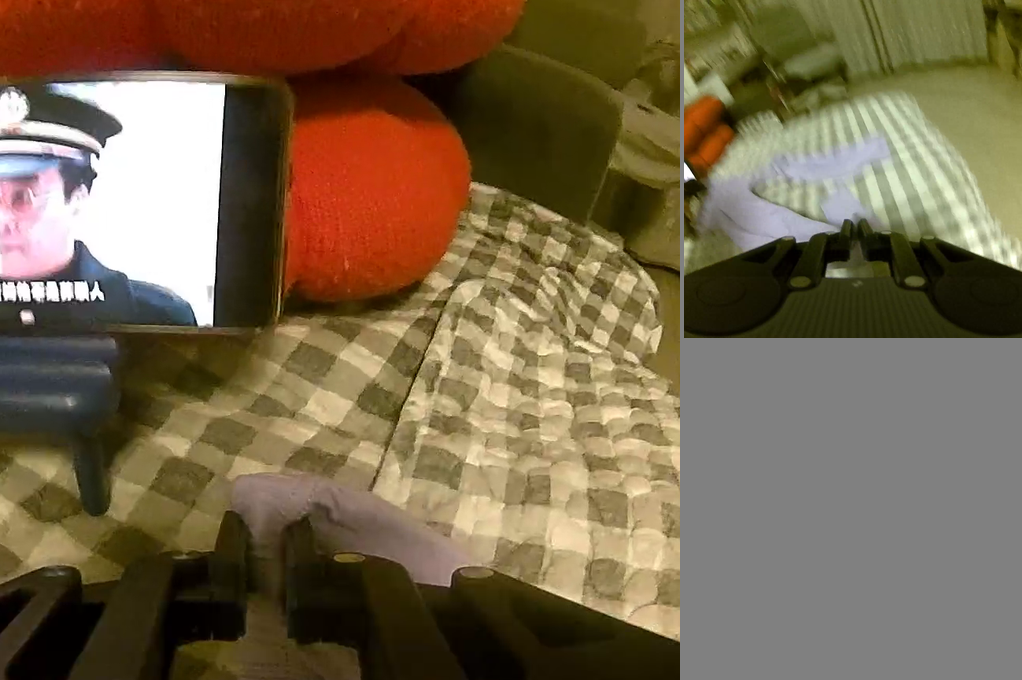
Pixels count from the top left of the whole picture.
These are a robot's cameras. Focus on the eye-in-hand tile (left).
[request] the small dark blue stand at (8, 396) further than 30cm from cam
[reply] no
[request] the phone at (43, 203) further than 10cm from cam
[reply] yes
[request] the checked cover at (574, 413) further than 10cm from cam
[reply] yes
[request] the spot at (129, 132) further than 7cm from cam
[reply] yes
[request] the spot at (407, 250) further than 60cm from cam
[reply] no
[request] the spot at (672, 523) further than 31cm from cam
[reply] no
